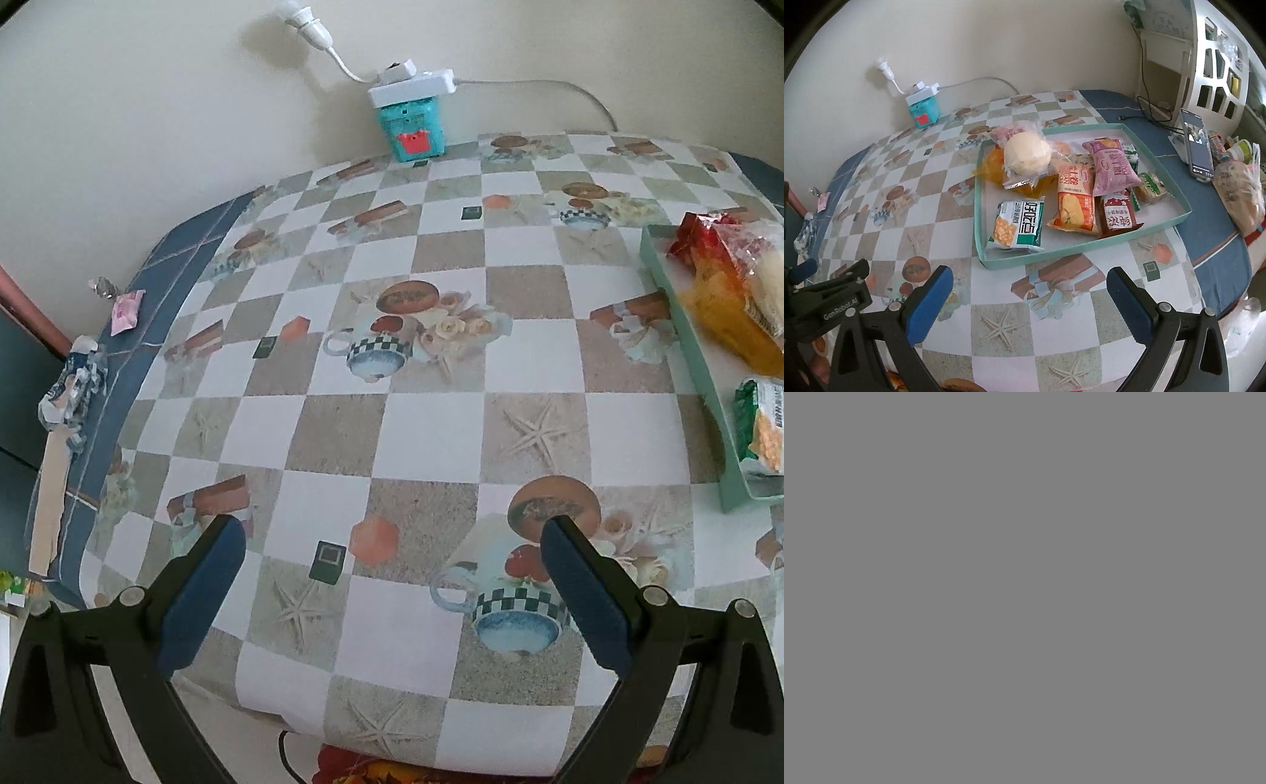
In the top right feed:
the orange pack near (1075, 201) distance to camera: 21.2 centimeters
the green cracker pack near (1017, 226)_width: 5.3 centimeters
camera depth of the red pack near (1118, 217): 20.3 centimeters
